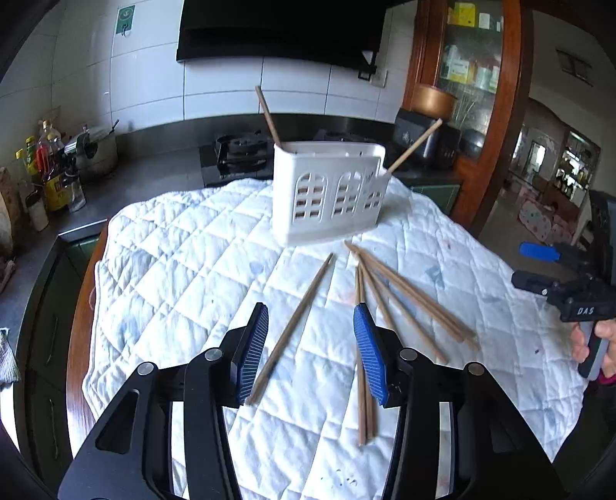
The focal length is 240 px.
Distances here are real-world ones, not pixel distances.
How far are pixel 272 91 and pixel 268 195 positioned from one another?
698 millimetres

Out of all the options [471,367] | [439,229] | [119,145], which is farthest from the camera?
[119,145]

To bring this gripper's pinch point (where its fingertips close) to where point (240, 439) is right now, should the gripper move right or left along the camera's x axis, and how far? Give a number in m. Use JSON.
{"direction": "left", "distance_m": 0.061}

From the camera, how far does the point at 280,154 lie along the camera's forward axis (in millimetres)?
283

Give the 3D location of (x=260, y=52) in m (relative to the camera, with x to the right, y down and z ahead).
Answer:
(-0.197, -0.766, 0.671)

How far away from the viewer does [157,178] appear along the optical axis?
0.577 metres

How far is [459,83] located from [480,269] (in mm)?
1136

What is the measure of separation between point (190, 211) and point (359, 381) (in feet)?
1.314

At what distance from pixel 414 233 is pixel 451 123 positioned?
1.038 meters

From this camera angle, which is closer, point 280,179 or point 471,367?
point 471,367

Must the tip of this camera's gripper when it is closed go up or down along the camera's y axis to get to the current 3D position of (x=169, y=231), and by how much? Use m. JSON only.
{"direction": "up", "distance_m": 0.065}

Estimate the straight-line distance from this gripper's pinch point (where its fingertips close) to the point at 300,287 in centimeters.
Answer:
17.0

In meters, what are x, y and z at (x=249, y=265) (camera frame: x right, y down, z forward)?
(-0.084, 0.023, 0.319)

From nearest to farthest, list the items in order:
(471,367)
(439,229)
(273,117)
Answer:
(471,367) < (439,229) < (273,117)

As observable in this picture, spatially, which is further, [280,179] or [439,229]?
[439,229]

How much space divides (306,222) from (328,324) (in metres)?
0.154

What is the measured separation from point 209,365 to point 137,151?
103.0cm

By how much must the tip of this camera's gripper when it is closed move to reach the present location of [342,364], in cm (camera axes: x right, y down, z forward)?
(3.3, 8.3, 9.2)

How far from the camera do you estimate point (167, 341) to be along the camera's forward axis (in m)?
0.212

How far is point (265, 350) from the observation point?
0.740ft

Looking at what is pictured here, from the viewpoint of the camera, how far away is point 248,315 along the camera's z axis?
0.258 m

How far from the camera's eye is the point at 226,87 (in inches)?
30.28

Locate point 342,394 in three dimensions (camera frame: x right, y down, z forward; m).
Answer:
(0.031, 0.139, 0.195)

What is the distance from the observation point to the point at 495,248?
78.66 inches

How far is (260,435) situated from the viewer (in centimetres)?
15.5

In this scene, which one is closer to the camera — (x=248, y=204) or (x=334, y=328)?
(x=334, y=328)

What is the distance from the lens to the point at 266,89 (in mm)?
850
